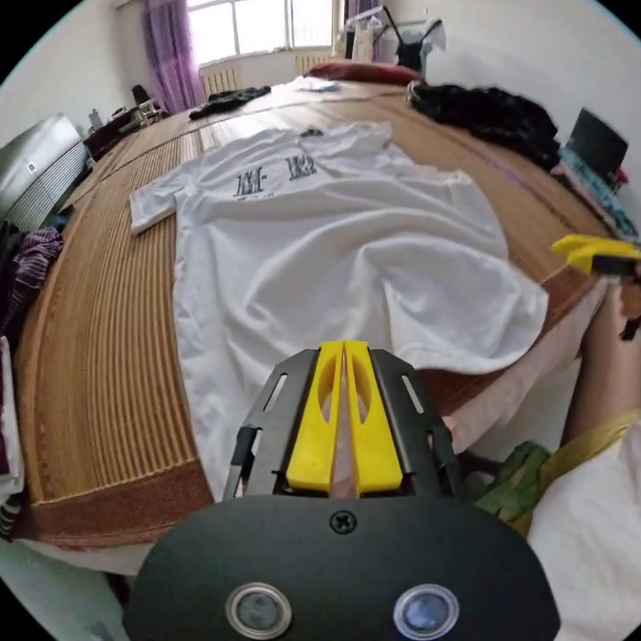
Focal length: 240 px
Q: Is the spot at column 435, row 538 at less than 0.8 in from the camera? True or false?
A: False.
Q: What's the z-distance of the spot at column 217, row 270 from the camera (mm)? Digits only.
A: 302
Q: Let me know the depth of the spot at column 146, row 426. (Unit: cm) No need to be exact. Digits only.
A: 21
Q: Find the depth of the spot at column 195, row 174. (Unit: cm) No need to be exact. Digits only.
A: 48
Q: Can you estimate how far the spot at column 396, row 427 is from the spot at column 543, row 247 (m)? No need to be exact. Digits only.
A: 0.53
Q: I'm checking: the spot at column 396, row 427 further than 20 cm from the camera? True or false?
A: False.
